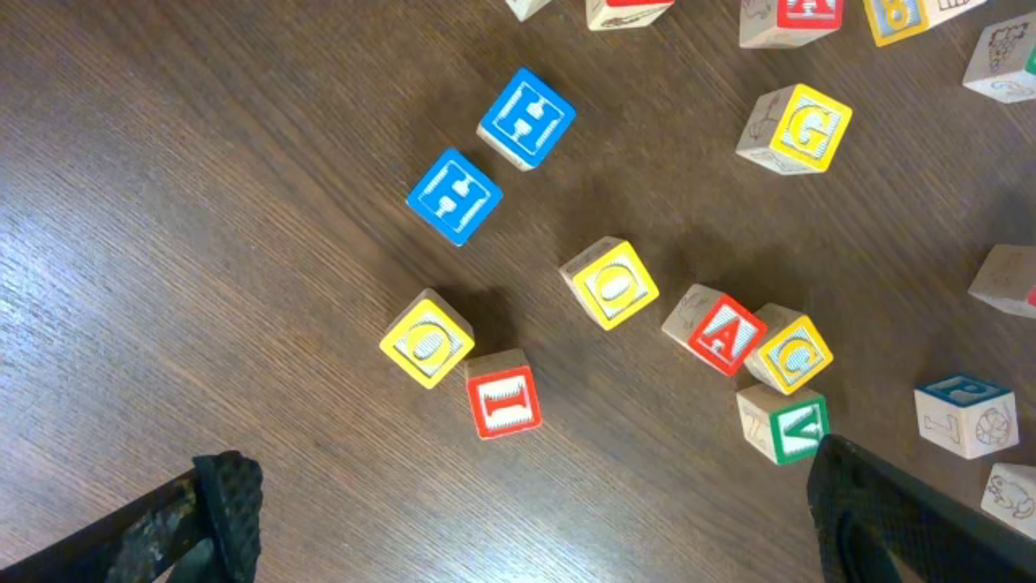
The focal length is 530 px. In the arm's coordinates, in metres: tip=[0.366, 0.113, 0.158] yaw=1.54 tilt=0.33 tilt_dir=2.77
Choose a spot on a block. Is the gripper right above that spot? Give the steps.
Block: at (426, 342)
Where the gripper would land: (477, 312)
Gap right in the image: about -0.024 m
Gap up in the image: about -0.008 m
Image right, in the arm's axes = (cos(yaw), sin(yaw)) = (cos(1.54), sin(1.54)) = (0.031, 1.000)
Image up, in the arm's axes = (-sin(yaw), cos(yaw)) = (-1.000, 0.031)
Move = gap right * image right + gap up * image up = -0.024 * (0.031, 1.000) + (-0.008) * (-1.000, 0.031) = (0.007, -0.024) m
Goal = tip + move = (0.366, 0.113) + (0.007, -0.024) = (0.373, 0.089) m
Length of the move = sqrt(0.007^2 + (-0.024)^2) = 0.025 m
Lined up (within 0.02 m)? 0.025 >= 0.02, so no
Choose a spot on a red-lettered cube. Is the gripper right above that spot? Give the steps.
Red-lettered cube: at (502, 386)
Where the gripper would land: (477, 312)
Gap right in the image: about 0.010 m
Gap up in the image: about -0.029 m
Image right, in the arm's axes = (cos(yaw), sin(yaw)) = (cos(1.54), sin(1.54)) = (0.031, 1.000)
Image up, in the arm's axes = (-sin(yaw), cos(yaw)) = (-1.000, 0.031)
Move = gap right * image right + gap up * image up = 0.010 * (0.031, 1.000) + (-0.029) * (-1.000, 0.031) = (0.029, 0.009) m
Goal = tip + move = (0.366, 0.113) + (0.029, 0.009) = (0.395, 0.122) m
Length of the move = sqrt(0.029^2 + 0.009^2) = 0.030 m
Lined up (within 0.02 m)? 0.030 >= 0.02, so no
